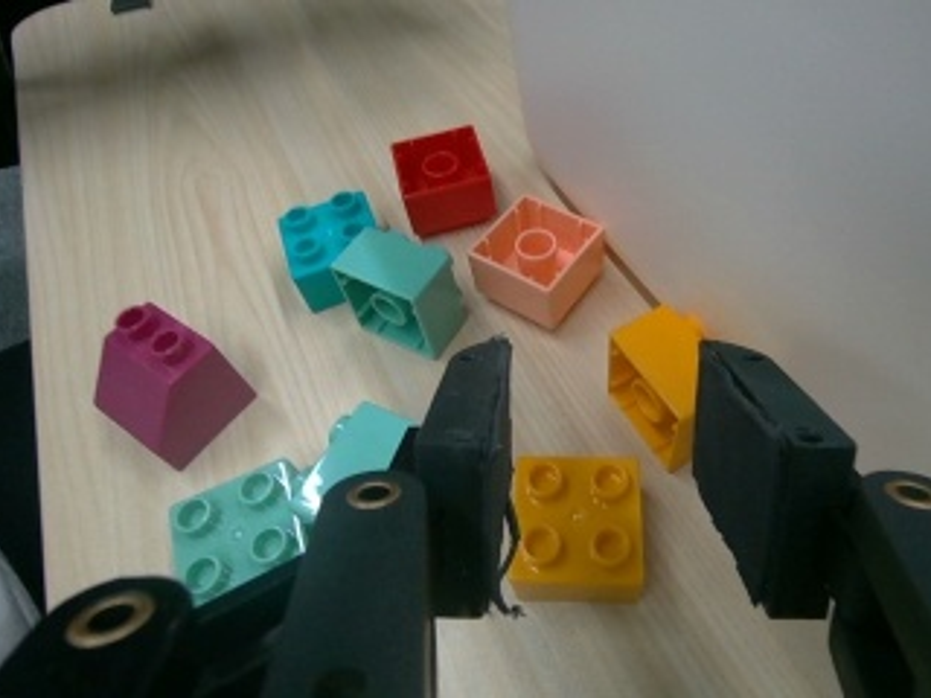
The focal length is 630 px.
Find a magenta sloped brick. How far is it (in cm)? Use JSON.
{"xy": [167, 382], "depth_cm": 17.1}
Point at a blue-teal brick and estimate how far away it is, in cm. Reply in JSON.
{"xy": [321, 239], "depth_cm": 21.3}
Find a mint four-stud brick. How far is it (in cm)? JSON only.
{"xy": [237, 530], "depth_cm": 15.5}
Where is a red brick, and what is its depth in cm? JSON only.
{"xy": [443, 175], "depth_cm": 22.3}
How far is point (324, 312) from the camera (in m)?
0.218
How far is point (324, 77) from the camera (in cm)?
30.3
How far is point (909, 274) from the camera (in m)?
0.101
